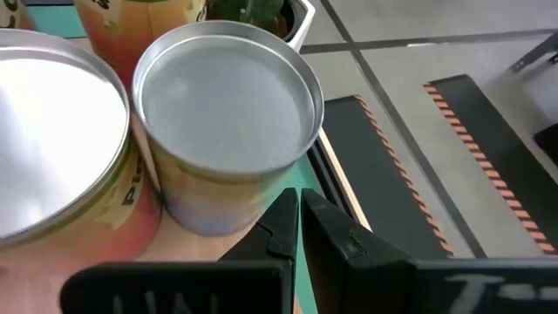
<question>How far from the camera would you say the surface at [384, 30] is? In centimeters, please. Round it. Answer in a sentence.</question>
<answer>The camera is separated from the surface at [384, 30] by 206 centimeters.</answer>
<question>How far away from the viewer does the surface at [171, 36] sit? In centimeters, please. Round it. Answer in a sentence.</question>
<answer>Relative to the camera, the surface at [171, 36] sits at a depth of 11 centimeters.</answer>
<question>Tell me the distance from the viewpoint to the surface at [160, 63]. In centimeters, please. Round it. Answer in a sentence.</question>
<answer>The surface at [160, 63] sits 10 centimeters from the camera.</answer>
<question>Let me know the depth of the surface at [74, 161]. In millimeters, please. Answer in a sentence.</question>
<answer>Relative to the camera, the surface at [74, 161] sits at a depth of 79 millimeters.</answer>
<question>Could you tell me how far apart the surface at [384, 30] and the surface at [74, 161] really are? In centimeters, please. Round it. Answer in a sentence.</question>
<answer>The straight-line distance between the surface at [384, 30] and the surface at [74, 161] is 233 centimeters.</answer>
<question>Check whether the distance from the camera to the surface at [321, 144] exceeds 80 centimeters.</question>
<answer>No</answer>
